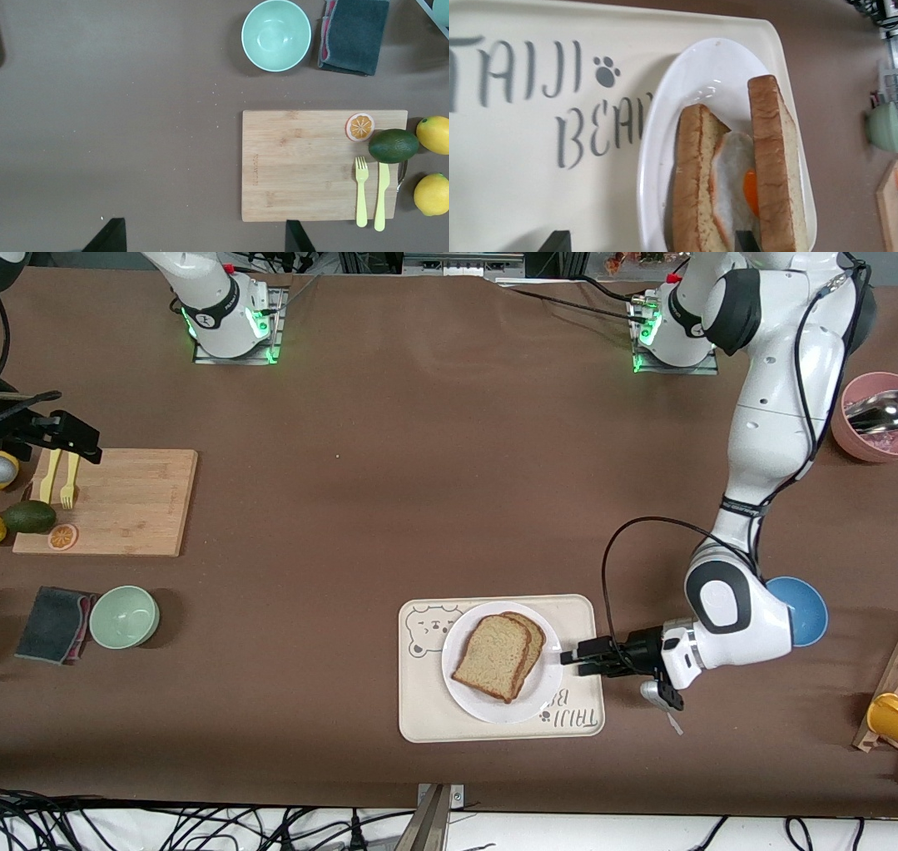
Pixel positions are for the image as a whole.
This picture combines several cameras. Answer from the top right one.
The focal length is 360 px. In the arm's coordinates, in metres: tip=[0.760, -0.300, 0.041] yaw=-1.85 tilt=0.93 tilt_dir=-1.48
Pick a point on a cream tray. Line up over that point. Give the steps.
Cream tray: pixel (516, 188)
Where the gripper would land: (639, 242)
Gap right in the picture ≈ -0.045 m
Gap up in the picture ≈ 0.026 m
Picture right, in the arm's axes = (cos(yaw), sin(yaw)) = (cos(-1.85), sin(-1.85)) = (-0.276, -0.961)
Picture up, in the arm's axes = (-sin(yaw), cos(yaw)) = (0.961, -0.276)
Move = gap right × picture right + gap up × picture up = -0.045 × (-0.276, -0.961) + 0.026 × (0.961, -0.276) = (0.037, 0.036) m
Goal = tip + move = (0.760, -0.300) + (0.037, 0.036) = (0.797, -0.264) m
Distance to move = √(0.037² + 0.036²) = 0.052 m
Already lined up (within 0.02 m)? 0.052 ≥ 0.02, so no
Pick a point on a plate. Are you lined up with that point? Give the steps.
Plate: pixel (697, 83)
Where the gripper would land: (639, 242)
Gap right in the picture ≈ 0.076 m
Gap up in the picture ≈ 0.098 m
Picture right, in the arm's axes = (cos(yaw), sin(yaw)) = (cos(-1.85), sin(-1.85)) = (-0.276, -0.961)
Picture up, in the arm's axes = (-sin(yaw), cos(yaw)) = (0.961, -0.276)
Move = gap right × picture right + gap up × picture up = 0.076 × (-0.276, -0.961) + 0.098 × (0.961, -0.276) = (0.073, -0.100) m
Goal = tip + move = (0.760, -0.300) + (0.073, -0.100) = (0.833, -0.400) m
Distance to move = √(0.073² + (-0.100)²) = 0.124 m
Lined up (within 0.02 m)? 0.124 ≥ 0.02, so no
